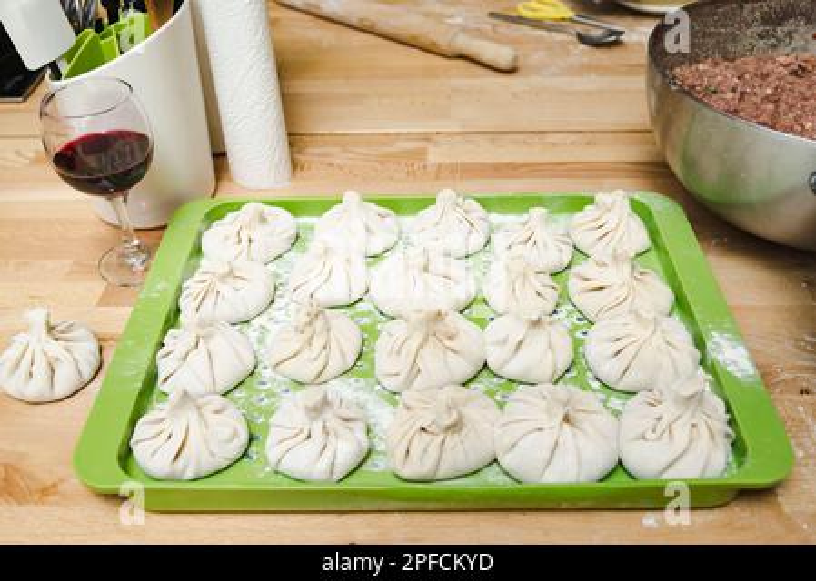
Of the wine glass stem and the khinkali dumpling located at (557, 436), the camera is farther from the wine glass stem.
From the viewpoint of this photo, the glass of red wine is 0.91 m away.
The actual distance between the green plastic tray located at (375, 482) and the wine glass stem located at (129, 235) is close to 0.32 m.
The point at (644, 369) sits 0.87 m from the camera.
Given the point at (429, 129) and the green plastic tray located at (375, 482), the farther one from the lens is the point at (429, 129).
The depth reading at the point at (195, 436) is 0.83 m.
